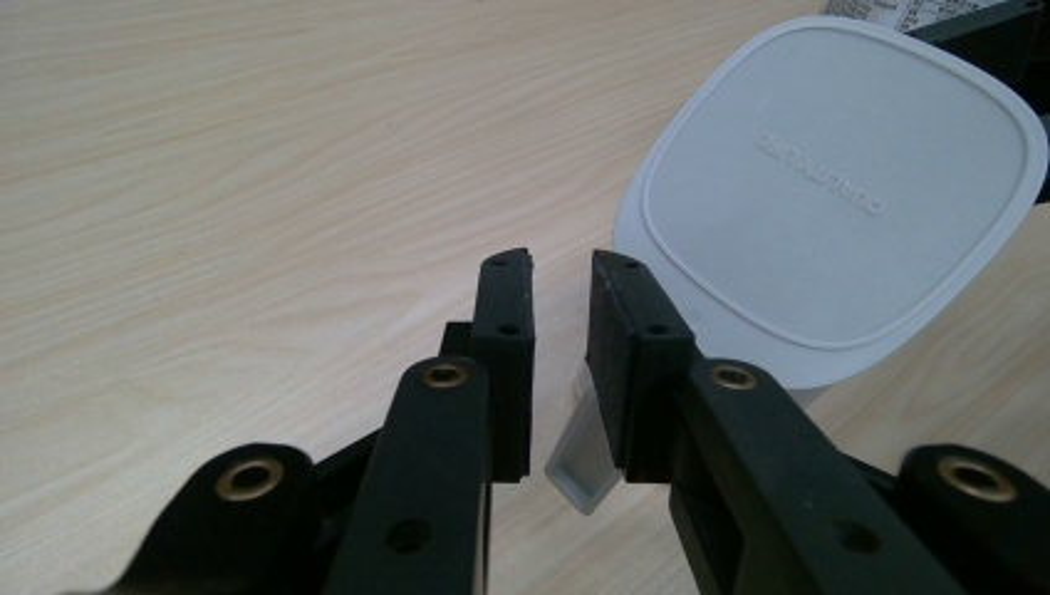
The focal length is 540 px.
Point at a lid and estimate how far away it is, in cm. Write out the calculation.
Position in the image: (833, 192)
Edges: (713, 76), (942, 306)
Apparent size = sqrt((942 - 713)^2 + (306 - 76)^2) = 325 px
Actual size ≈ 7.9 cm
Depth = focal length * actual size / apparent size = 540 * 7.9 / 325 = 13.1 cm
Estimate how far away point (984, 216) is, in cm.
11.6
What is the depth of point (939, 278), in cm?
11.7
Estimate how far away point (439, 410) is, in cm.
7.1
